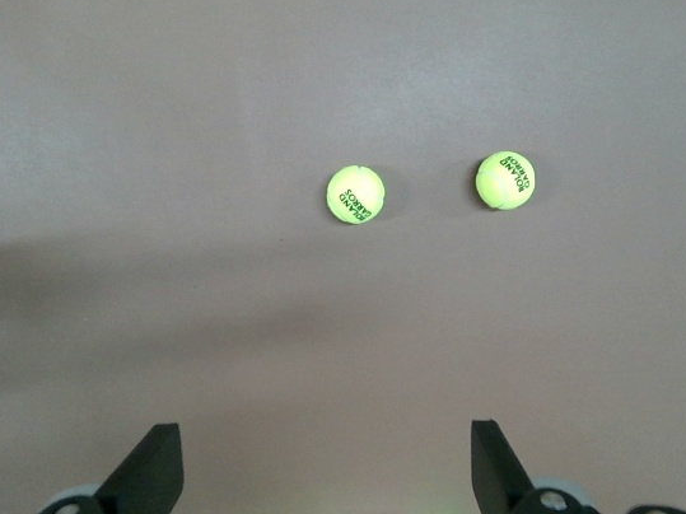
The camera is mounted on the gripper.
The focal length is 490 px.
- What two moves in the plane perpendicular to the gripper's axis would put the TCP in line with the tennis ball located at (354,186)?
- Right 0.9 cm / up 8.7 cm
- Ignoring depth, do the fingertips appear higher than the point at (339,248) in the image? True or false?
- False
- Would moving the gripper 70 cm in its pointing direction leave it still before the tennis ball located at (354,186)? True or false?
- False
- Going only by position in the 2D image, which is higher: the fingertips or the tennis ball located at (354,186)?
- The tennis ball located at (354,186)
